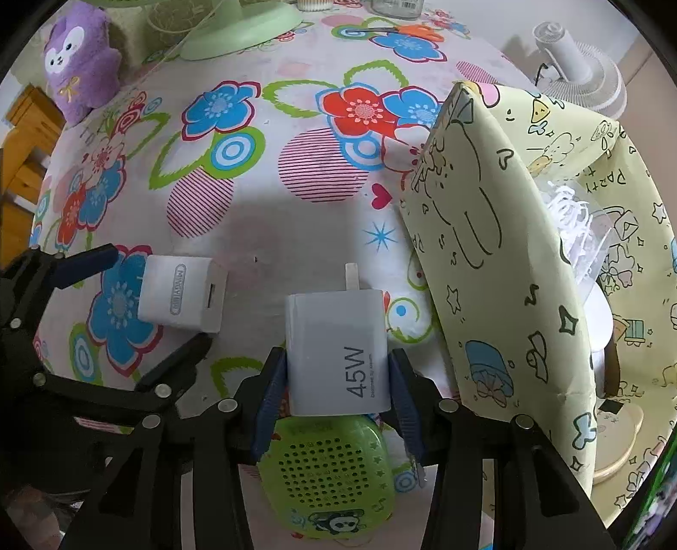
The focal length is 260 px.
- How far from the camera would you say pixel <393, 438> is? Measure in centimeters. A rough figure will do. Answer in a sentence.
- The estimated depth of pixel <393, 438> from the camera is 12 cm.
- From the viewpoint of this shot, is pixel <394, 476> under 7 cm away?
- No.
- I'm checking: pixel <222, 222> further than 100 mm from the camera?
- Yes.
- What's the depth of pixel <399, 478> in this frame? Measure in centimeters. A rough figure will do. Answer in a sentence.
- The range from the camera to pixel <399, 478> is 12 cm.
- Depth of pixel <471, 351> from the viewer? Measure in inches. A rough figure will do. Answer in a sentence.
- Seen from the camera, pixel <471, 351> lies at a depth of 4 in.
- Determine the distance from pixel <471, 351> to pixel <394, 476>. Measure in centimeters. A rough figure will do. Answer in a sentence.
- The real-world distance between pixel <471, 351> and pixel <394, 476> is approximately 9 cm.
